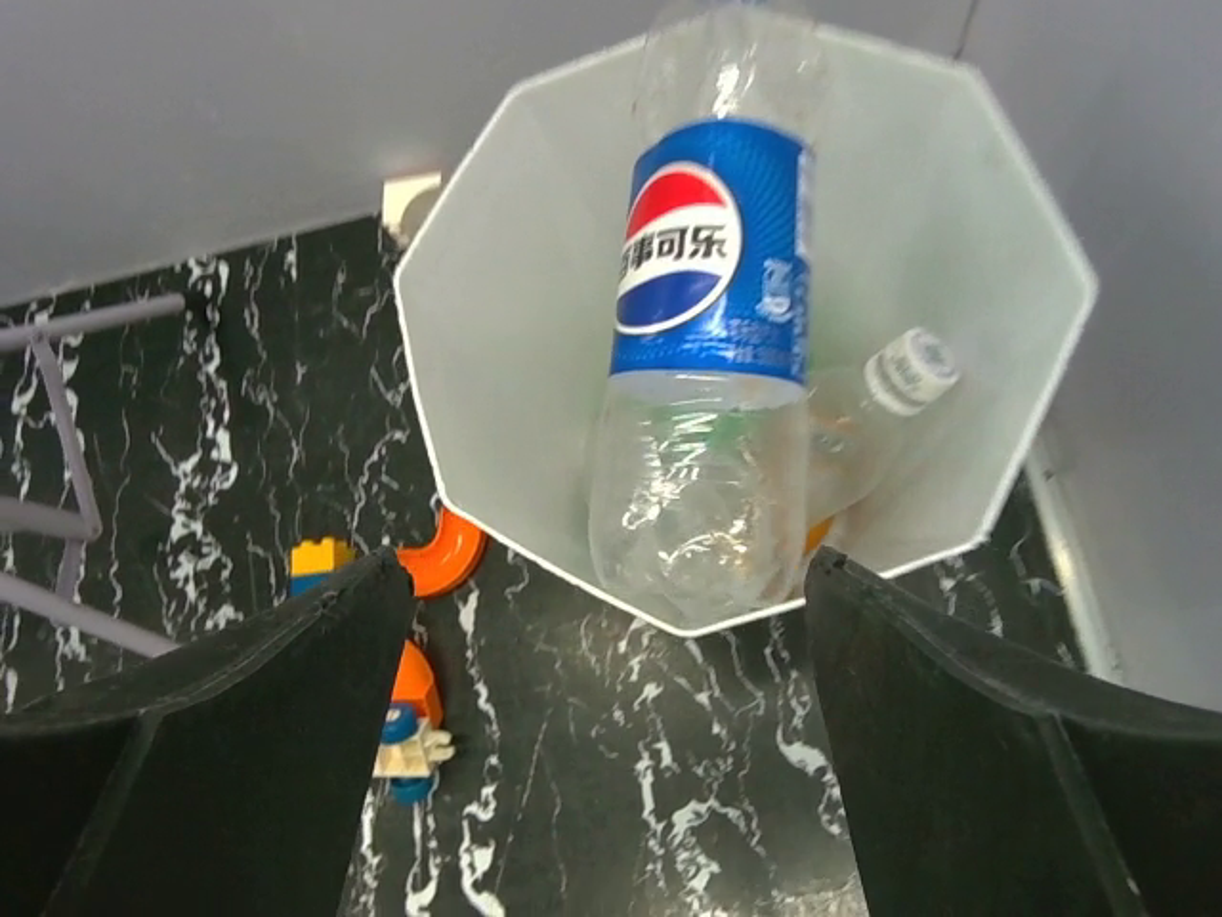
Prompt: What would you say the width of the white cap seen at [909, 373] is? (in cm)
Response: 3.5 centimetres.

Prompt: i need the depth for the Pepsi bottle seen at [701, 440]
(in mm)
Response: 226 millimetres.

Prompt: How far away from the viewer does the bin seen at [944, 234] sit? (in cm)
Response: 29.0 centimetres.

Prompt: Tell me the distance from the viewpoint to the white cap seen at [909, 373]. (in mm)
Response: 304 millimetres.

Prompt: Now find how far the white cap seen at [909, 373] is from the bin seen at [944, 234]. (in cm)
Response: 5.5 centimetres.

